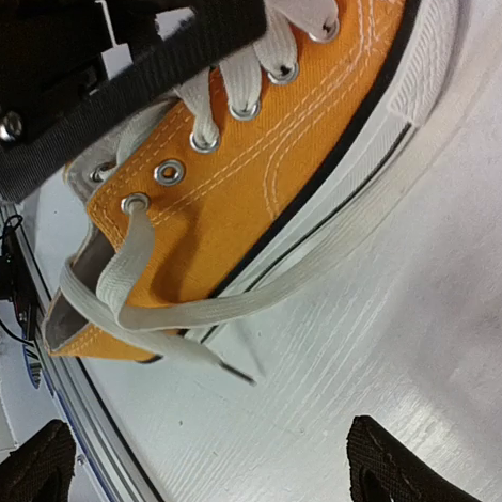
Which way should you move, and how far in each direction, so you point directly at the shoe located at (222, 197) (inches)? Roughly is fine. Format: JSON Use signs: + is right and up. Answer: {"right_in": 0, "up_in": 2}
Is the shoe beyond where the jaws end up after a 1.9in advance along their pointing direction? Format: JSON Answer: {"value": true}
